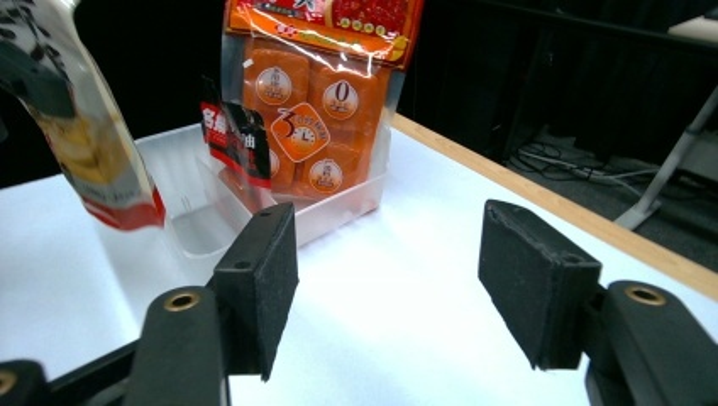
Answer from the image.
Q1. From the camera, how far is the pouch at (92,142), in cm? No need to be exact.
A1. 18 cm

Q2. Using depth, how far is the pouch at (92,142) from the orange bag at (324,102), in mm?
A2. 222 mm

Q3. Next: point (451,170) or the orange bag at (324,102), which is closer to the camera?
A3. the orange bag at (324,102)

